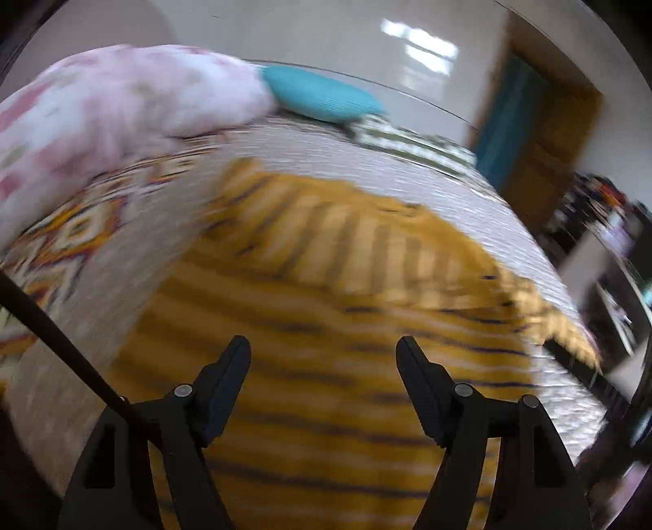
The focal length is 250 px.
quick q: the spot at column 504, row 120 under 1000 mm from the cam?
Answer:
no
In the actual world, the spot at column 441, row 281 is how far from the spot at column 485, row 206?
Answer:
494 mm
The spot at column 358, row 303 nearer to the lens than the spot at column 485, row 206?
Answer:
yes
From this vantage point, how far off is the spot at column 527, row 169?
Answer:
2085 mm
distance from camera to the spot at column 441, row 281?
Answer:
266 mm
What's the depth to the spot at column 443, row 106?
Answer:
1589 mm
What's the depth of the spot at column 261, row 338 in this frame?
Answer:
174 mm
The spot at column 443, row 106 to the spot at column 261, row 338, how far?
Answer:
2287 mm
